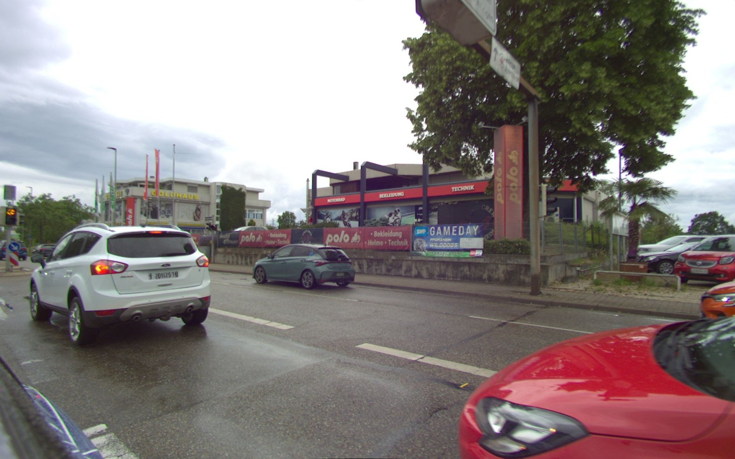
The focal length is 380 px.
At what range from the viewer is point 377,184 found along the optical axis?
48.9m

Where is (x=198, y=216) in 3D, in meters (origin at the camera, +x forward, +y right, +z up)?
(71.68, -30.59, 2.16)

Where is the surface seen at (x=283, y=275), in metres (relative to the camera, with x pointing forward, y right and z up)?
(12.81, -2.62, -1.54)

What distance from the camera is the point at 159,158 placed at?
3316cm

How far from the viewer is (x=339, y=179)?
151ft

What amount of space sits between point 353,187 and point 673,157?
3579cm

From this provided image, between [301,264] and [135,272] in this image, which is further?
[301,264]

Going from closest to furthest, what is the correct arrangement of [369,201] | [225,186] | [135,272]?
[135,272], [369,201], [225,186]

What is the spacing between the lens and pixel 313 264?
466 inches

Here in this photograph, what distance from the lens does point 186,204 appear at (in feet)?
228

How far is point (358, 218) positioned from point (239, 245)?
17517 millimetres

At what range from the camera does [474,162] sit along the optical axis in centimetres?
2121

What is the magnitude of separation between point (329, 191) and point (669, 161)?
41.6m

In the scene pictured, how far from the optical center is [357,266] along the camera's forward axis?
12.0m

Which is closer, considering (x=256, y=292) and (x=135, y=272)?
(x=135, y=272)

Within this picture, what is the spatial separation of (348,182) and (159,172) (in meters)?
21.2

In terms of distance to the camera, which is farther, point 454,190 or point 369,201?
point 369,201

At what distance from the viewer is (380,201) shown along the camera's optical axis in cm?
3673

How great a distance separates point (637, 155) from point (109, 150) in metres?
41.2

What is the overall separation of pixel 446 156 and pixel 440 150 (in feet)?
6.47

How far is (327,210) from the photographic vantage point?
42.0 meters

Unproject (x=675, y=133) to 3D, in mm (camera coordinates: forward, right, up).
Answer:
(14152, 11632, 3422)

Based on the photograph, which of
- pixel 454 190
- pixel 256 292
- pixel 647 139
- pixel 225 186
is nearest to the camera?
pixel 256 292
